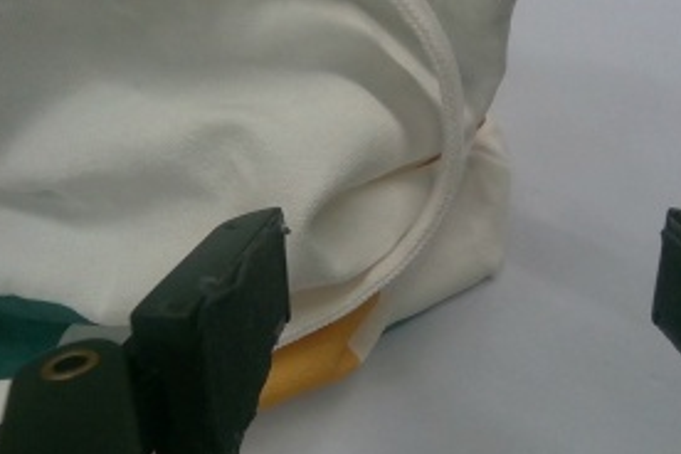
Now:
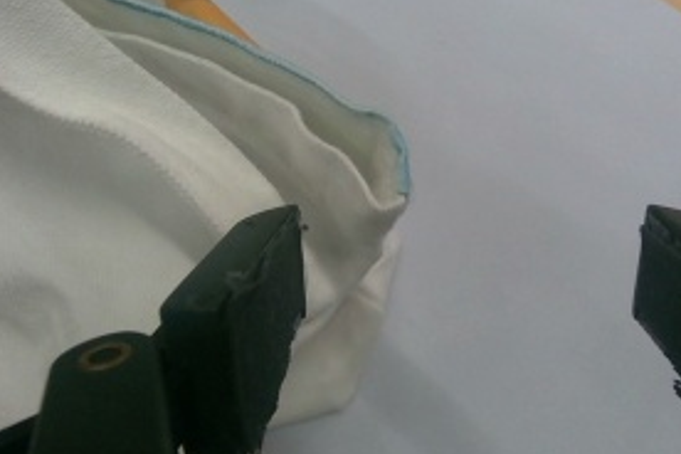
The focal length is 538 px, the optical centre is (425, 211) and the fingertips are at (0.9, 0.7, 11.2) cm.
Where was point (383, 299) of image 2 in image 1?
[507, 159]
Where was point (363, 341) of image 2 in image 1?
[499, 199]
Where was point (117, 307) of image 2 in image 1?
[304, 134]
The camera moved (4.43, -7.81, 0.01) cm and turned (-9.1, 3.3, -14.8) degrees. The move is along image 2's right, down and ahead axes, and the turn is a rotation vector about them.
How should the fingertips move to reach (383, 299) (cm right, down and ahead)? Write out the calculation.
In image 1: (507, 159)
Lens distortion: small
Corrected for the turn = (507, 159) rotated by (9.1, -3.3, 14.8) degrees = (499, 92)
Disparity in y = 92 - 299 = -207 px
Pixels from centre = 92 - 211 = -119 px
Depth = (focal length × move down - pixels from centre × move ahead) / disparity = (538 × (-7.81) - (-119) × 0.01) / (-207) = (-4201.78 - (-1.19)) / (-207) = -4200.59 / (-207) = 20.3 cm
Right of the camera = (x - centre x) × depth / focal length = (383 - 425) × 20.3 / 538 = -1.6 cm
Down from the camera = (y - centre y) × depth / focal length = (299 - 211) × 20.3 / 538 = 3.3 cm
Offset = (right, down, depth) - fingertips = (-1.6, 3.3, 20.3) - (0.9, 0.7, 11.2) = (-2.5, 2.6, 9.1) cm
Between the fingers? no
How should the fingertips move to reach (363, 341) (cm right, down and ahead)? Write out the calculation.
In image 1: (499, 199)
Lens distortion: small
Corrected for the turn = (499, 199) rotated by (9.1, -3.3, 14.8) degrees = (480, 129)
Disparity in y = 129 - 341 = -212 px
Pixels from centre = 129 - 211 = -82 px
Depth = (focal length × move down - pixels from centre × move ahead) / disparity = (538 × (-7.81) - (-82) × 0.01) / (-212) = (-4201.78 - (-0.82)) / (-212) = -4200.96 / (-212) = 19.8 cm
Right of the camera = (x - centre x) × depth / focal length = (363 - 425) × 19.8 / 538 = -2.3 cm
Down from the camera = (y - centre y) × depth / focal length = (341 - 211) × 19.8 / 538 = 4.8 cm
Offset = (right, down, depth) - fingertips = (-2.3, 4.8, 19.8) - (0.9, 0.7, 11.2) = (-3.2, 4.1, 8.6) cm
Between the fingers? no
